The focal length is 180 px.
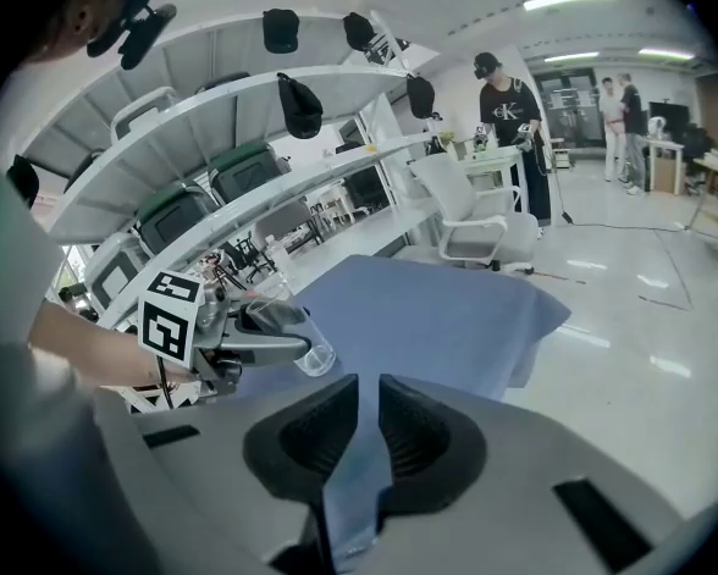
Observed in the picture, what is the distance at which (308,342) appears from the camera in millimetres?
200

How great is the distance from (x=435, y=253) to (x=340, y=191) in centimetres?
262.4

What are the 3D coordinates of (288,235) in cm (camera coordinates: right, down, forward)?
(-54.2, -40.1, 135.1)

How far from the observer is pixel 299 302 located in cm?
59.8

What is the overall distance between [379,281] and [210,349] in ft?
1.277

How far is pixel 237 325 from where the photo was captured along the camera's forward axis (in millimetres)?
200

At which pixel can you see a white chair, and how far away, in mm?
[469,222], 703 mm

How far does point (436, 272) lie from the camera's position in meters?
0.394

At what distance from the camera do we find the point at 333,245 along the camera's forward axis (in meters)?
1.063

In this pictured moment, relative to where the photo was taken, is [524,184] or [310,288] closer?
[310,288]

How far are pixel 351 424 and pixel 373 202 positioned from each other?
83.08 inches

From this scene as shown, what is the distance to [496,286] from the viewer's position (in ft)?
0.917

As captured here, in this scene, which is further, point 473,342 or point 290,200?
point 290,200

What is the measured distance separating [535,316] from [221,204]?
0.997 m

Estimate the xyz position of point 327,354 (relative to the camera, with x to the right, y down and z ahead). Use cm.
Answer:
(-4.4, 9.4, 25.1)

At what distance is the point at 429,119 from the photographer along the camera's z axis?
0.826 metres

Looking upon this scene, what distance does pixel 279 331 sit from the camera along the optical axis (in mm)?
210

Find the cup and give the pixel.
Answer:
[310,352]

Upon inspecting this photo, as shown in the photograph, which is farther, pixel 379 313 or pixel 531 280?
pixel 531 280
